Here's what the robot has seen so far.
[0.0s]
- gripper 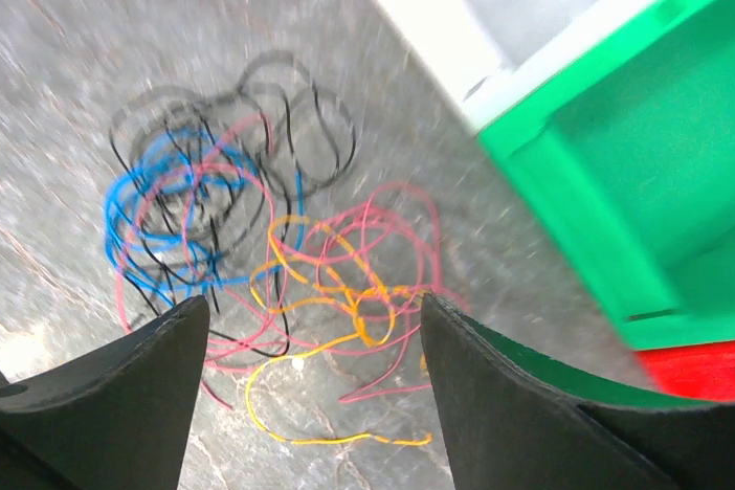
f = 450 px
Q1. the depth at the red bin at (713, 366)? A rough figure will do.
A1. about 18 centimeters

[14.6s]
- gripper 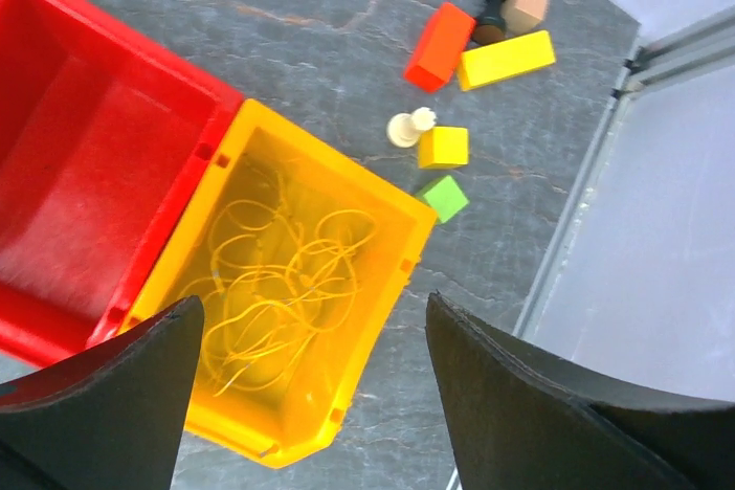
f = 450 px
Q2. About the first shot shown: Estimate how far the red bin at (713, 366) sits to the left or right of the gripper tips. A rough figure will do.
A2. right by 16 centimeters

